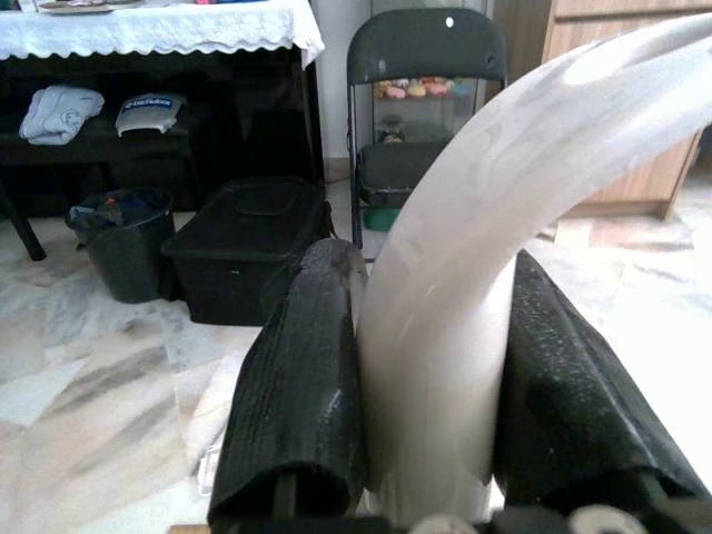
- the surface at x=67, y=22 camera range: 1.136 meters
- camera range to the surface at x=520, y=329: 0.065 meters
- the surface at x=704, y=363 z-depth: 1.005 meters
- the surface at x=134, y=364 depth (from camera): 1.045 meters
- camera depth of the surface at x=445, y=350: 0.058 meters
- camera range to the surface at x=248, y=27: 1.138 meters
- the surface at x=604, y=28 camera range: 1.241 meters
